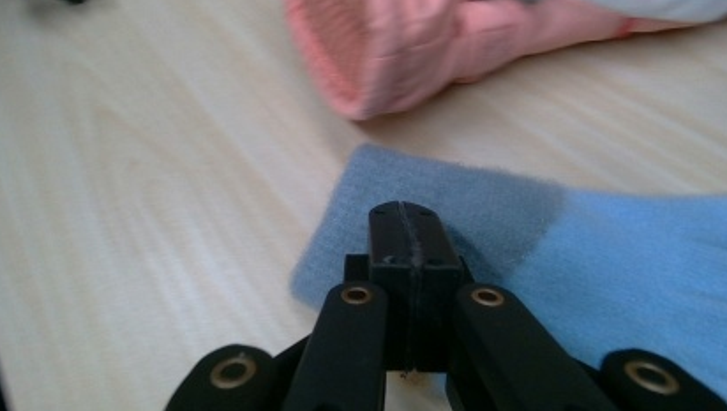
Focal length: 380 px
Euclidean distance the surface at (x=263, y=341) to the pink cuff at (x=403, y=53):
3.8 in
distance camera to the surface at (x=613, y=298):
3.5 in
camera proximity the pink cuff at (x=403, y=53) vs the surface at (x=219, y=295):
the pink cuff at (x=403, y=53)
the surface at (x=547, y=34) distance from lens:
5.0 in
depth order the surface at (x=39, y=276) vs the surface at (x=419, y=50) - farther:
the surface at (x=39, y=276)
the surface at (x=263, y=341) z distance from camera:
4.7 in
